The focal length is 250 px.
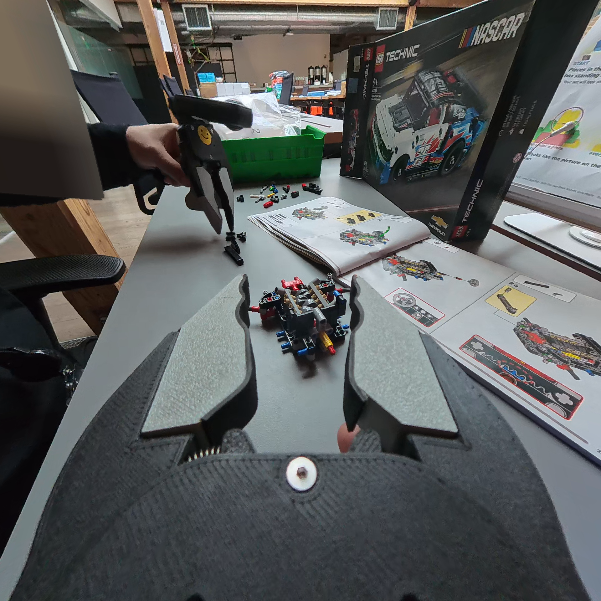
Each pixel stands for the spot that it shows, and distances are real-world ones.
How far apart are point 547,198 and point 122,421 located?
47.3 centimetres

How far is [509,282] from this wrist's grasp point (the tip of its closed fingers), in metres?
0.296

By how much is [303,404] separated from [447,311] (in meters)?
0.184

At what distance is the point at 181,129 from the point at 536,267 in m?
0.519

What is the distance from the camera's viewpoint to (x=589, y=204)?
0.297m

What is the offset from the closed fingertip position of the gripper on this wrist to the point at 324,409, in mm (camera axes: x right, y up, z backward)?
(19, -99, -44)

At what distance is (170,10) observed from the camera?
16.112 ft

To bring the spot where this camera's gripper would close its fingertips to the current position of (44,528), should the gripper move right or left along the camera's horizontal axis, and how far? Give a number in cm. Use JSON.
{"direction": "left", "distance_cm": 4.6}

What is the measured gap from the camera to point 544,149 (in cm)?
34.7

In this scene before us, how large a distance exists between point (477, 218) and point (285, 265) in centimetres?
29.1

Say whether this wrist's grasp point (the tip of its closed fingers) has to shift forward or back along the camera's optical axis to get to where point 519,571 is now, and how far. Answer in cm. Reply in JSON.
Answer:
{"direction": "back", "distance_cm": 11.4}

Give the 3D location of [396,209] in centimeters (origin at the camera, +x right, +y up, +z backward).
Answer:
(19.5, 18.5, -51.2)

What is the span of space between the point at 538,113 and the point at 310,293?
1.123 ft

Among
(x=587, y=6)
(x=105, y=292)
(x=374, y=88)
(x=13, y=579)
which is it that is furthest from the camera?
(x=105, y=292)

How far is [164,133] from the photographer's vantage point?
37.4 cm

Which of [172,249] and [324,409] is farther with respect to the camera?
[172,249]

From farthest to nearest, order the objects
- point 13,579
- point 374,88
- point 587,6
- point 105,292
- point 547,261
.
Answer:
point 105,292 → point 374,88 → point 547,261 → point 587,6 → point 13,579

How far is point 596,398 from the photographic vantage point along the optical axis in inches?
7.57

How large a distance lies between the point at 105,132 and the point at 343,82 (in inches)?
172.99

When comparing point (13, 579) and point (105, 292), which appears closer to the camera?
point (13, 579)

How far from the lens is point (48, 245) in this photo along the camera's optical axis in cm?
85.5

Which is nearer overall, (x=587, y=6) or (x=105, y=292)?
(x=587, y=6)

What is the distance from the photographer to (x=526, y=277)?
312 mm

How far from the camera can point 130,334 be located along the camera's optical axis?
0.871 feet

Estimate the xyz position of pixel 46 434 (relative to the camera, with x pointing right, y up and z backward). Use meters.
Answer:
(-0.243, -0.128, -0.242)

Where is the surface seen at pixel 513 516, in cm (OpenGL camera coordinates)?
(4.0, -4.1, -4.7)

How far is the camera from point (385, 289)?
0.995ft
